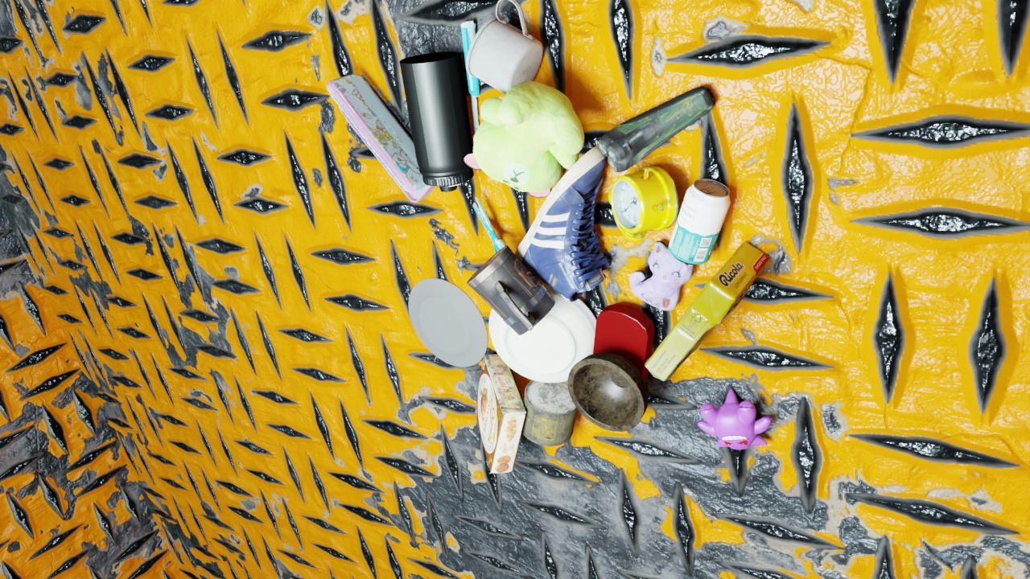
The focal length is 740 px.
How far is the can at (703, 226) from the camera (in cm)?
92.7
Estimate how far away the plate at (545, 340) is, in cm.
115.0
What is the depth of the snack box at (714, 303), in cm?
94.4
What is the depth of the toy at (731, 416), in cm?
103.2
